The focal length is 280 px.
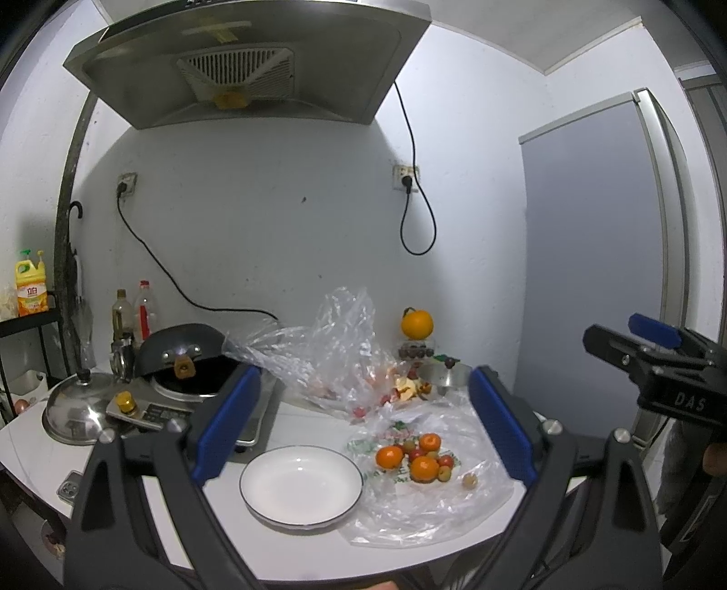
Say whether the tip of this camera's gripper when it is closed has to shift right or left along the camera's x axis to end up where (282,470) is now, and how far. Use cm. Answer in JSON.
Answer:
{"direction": "left", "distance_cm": 12.7}

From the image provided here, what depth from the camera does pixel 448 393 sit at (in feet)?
1.70

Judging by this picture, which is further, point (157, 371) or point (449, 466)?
point (157, 371)

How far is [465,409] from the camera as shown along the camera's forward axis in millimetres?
485

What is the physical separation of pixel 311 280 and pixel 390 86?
61.9 cm

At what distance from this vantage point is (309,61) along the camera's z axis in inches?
20.98

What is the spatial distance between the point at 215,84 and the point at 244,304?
0.68 m

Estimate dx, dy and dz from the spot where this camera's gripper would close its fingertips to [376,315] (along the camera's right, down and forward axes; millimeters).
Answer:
(50, 37, 771)

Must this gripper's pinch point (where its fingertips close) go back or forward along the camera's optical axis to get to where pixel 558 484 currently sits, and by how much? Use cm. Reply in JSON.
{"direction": "back", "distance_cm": 8.6}

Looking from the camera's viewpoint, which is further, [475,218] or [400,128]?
[475,218]

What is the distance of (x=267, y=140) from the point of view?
0.78 meters

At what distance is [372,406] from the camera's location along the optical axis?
0.58m

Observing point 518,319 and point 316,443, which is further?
point 518,319

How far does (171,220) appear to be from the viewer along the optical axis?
73.3 cm

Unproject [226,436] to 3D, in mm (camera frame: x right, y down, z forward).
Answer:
(-45, 48, 77)

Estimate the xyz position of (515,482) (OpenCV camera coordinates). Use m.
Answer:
(0.251, 0.309, 0.323)

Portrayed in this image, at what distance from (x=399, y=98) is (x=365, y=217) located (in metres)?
0.46

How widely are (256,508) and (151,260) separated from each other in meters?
0.82

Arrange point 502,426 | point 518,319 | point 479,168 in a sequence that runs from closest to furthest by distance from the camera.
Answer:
point 502,426, point 479,168, point 518,319

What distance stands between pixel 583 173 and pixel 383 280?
2.305 ft

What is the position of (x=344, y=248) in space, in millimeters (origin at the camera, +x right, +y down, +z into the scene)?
(-53, -140, 863)

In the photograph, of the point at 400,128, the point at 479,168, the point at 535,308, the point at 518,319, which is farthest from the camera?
the point at 518,319

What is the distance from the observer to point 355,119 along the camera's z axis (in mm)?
809

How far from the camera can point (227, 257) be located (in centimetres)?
78.8

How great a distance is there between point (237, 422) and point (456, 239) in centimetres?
96.7

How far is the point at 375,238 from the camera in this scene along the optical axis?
2.889ft

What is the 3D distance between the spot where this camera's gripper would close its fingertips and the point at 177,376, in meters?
0.34
